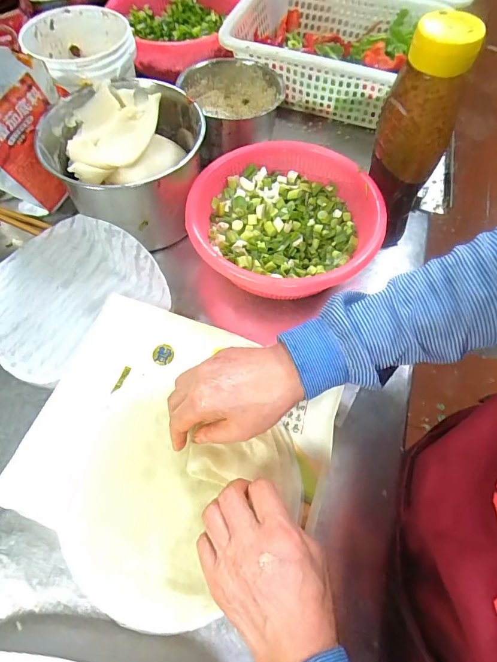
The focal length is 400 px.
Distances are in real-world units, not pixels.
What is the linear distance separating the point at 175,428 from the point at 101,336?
16.3 centimetres

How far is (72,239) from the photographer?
1.594 feet

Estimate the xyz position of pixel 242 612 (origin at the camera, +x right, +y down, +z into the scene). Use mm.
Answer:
(-4, 184, 260)

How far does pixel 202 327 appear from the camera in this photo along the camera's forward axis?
0.43 m

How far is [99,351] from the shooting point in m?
0.42

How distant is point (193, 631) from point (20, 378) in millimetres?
285

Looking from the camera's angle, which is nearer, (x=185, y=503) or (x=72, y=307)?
(x=185, y=503)

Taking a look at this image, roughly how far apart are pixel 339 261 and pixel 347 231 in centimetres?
4.1

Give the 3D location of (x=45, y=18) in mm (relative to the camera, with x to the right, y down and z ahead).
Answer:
(-247, -380, 485)

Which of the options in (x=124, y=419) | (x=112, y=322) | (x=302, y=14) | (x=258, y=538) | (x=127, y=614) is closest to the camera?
(x=258, y=538)

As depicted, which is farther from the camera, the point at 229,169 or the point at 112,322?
the point at 229,169

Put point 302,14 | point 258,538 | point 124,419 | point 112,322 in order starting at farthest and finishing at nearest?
1. point 302,14
2. point 112,322
3. point 124,419
4. point 258,538

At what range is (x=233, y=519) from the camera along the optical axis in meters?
0.28

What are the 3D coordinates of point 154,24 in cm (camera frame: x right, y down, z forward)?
(-14.8, -48.4, 62.9)

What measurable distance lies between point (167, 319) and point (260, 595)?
0.27 metres

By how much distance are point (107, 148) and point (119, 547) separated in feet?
1.31

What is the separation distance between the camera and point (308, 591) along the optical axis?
255 mm

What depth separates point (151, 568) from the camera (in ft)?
1.05

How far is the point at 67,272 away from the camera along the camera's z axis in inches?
18.64

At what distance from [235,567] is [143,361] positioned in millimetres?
223

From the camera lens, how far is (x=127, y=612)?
30.8 centimetres

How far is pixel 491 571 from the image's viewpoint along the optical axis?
235 mm

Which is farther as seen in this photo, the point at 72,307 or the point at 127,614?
the point at 72,307
